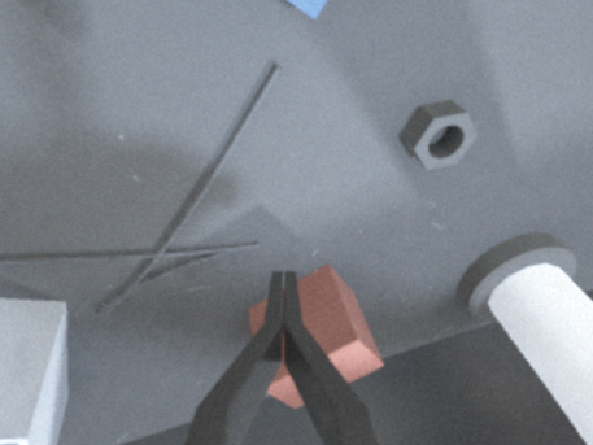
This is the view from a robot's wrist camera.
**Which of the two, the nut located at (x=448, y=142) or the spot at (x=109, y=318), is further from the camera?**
spot at (x=109, y=318)

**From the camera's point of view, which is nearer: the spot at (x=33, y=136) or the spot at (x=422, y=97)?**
spot at (x=33, y=136)

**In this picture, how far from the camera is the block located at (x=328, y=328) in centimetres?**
25.5

